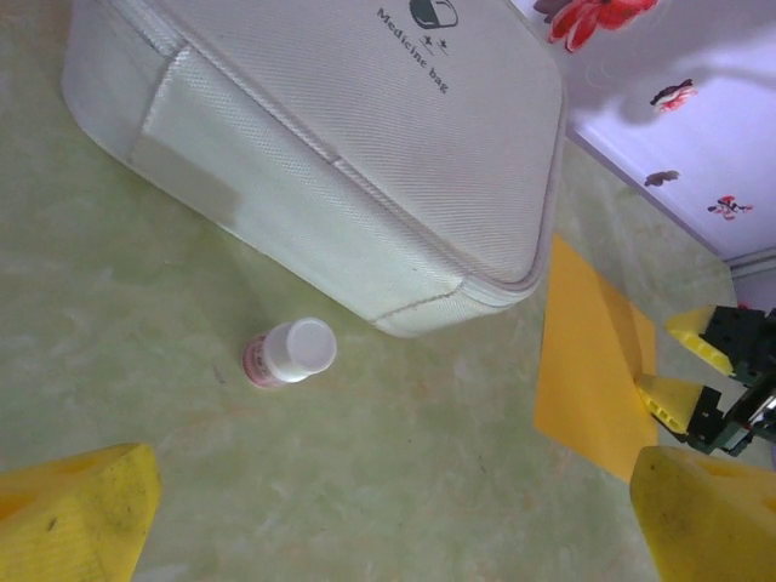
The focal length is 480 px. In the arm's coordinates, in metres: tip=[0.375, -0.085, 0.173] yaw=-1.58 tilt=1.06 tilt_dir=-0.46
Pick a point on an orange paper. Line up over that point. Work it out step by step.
Orange paper: pixel (599, 338)
Going straight down, the gripper lands at: (174, 462)
Error right in the image ≈ 0.377 m
Error up in the image ≈ 0.130 m
Image right, in the arm's axes = (cos(yaw), sin(yaw)) = (cos(-1.58), sin(-1.58)) = (-0.009, -1.000)
Image up, in the arm's axes = (-sin(yaw), cos(yaw)) = (1.000, -0.009)
Move = error right × image right + error up × image up = 0.377 × (-0.009, -1.000) + 0.130 × (1.000, -0.009) = (0.127, -0.378) m
Goal = tip + move = (0.375, -0.085) + (0.127, -0.378) = (0.502, -0.463) m
Distance to move = √(0.127² + (-0.378)²) = 0.399 m
Lined up before the move (within 0.02 m)? 0.399 ≥ 0.02, so no
